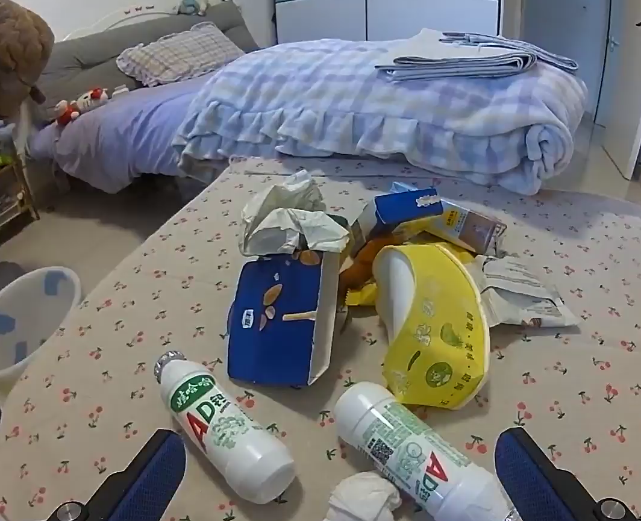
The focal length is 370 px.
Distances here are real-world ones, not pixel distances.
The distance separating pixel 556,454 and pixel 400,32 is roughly 2607 mm.
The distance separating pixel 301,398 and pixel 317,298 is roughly 67 mm.
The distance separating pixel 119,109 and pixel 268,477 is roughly 1218 mm.
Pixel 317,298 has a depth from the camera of 233 mm.
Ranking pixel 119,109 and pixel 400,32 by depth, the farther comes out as pixel 400,32.
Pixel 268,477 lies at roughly 157 mm from the camera.
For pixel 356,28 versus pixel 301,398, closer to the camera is pixel 301,398.
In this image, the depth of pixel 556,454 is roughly 176 mm.
